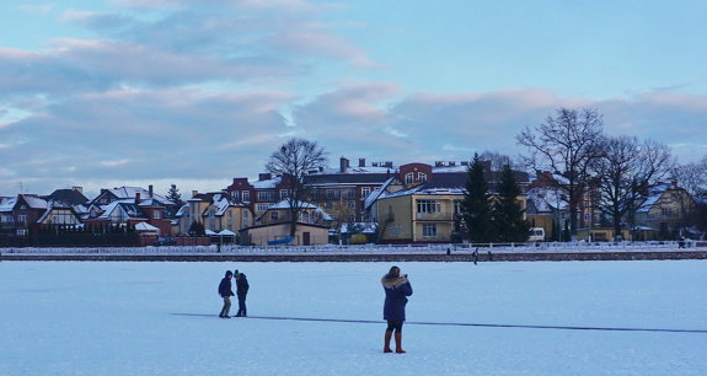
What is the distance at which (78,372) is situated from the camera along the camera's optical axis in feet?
50.7

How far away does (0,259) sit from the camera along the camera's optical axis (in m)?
74.4

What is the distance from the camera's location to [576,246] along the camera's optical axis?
220 ft

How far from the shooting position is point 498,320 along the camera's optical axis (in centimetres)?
2413

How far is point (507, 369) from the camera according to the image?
51.7 feet

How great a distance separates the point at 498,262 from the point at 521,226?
13.9 meters

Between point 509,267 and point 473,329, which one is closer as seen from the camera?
point 473,329

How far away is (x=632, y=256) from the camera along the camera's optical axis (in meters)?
61.1

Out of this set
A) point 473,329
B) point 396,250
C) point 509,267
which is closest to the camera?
point 473,329

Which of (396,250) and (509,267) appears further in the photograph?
(396,250)

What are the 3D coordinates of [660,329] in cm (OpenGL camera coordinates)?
(622, -286, -2145)

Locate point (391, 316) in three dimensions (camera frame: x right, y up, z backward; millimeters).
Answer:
(632, -2155, -17513)

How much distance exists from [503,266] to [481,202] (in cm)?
1837

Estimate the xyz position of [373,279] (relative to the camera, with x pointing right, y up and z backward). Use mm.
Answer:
(826, -3933, -44670)

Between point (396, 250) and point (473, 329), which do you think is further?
point (396, 250)

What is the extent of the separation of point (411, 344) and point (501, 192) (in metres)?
58.8

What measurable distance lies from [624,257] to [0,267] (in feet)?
124

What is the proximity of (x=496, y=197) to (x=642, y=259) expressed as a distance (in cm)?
1814

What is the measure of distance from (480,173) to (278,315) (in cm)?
4977

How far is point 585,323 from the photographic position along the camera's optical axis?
23056 millimetres

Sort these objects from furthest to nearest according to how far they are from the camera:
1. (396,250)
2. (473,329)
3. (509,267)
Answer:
(396,250) > (509,267) > (473,329)

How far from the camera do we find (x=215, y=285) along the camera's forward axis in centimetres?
4172

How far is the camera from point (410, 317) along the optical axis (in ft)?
81.6
